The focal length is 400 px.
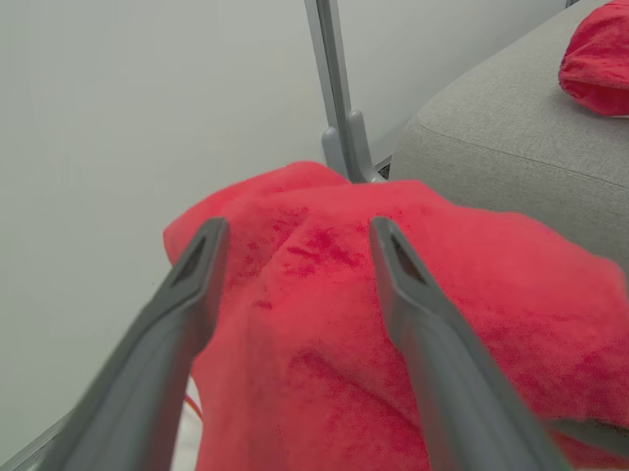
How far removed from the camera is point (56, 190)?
1.573 feet

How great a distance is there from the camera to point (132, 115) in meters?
0.505

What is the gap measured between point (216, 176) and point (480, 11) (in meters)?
0.810

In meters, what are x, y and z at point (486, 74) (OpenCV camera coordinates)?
(0.244, -0.227, 0.548)

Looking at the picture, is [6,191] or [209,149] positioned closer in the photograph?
[6,191]

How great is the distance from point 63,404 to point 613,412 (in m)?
0.708

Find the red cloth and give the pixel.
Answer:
(353, 384)

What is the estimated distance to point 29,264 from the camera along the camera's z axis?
49.3 centimetres

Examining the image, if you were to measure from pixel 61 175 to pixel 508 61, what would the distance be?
0.622 metres

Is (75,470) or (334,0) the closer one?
(75,470)

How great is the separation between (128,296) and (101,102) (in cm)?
28.8

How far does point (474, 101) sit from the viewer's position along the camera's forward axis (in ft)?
1.658

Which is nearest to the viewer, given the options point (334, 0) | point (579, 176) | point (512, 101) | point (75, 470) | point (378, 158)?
point (75, 470)

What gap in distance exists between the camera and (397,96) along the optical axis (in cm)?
87.2

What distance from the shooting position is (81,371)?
602 mm

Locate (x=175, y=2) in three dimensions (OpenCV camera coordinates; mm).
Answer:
(-179, -298, 484)

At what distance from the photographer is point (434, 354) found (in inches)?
2.81

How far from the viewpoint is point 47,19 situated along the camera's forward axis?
0.403 m
